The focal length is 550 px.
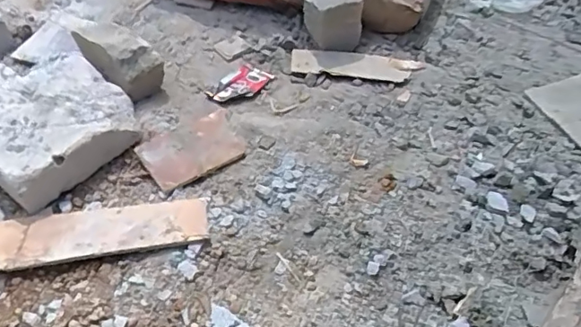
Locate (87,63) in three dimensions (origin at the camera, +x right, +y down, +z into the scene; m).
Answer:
(-0.337, -0.166, 0.910)

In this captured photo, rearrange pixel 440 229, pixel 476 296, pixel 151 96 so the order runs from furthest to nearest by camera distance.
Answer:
1. pixel 151 96
2. pixel 440 229
3. pixel 476 296

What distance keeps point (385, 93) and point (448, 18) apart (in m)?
0.268

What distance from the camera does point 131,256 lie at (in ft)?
2.373

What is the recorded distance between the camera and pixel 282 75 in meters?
0.984

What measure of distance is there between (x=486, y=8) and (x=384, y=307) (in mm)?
697

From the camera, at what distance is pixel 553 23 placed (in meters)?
1.071

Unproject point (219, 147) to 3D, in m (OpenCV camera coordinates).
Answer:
(-0.110, -0.024, 0.842)

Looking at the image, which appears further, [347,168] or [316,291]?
[347,168]

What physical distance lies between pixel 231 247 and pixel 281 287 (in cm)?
9.0

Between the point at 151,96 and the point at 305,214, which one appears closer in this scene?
the point at 305,214

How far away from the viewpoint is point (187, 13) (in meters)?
1.115

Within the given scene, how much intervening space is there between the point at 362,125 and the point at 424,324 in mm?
343

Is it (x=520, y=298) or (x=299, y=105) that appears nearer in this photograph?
(x=520, y=298)

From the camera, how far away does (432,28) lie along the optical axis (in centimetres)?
106.5

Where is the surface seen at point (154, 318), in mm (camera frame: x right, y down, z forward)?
(-166, 188, 667)

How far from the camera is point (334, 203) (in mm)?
776

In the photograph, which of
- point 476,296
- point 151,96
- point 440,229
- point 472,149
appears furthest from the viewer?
point 151,96

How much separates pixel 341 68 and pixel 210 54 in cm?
25.1

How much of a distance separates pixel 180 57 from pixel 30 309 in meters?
0.526

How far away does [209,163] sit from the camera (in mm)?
818

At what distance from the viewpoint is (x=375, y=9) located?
39.76 inches

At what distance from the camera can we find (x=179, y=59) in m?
1.030
